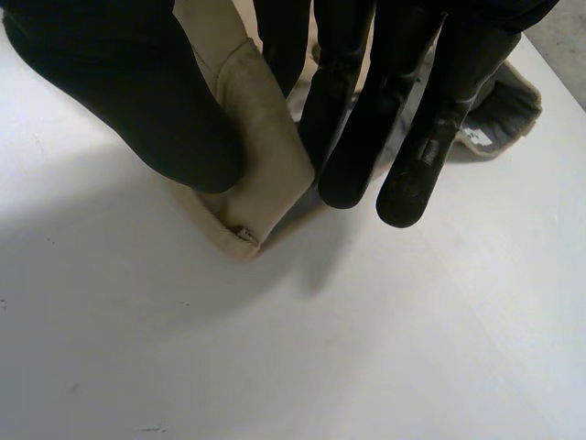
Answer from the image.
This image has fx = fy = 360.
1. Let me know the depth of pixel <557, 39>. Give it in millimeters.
552 mm
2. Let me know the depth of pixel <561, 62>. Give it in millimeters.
557 mm
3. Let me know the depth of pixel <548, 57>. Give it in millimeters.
566 mm
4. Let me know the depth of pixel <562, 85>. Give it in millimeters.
543 mm
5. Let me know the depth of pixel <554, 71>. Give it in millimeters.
567 mm
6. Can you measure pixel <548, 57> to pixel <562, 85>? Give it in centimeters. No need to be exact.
6 cm
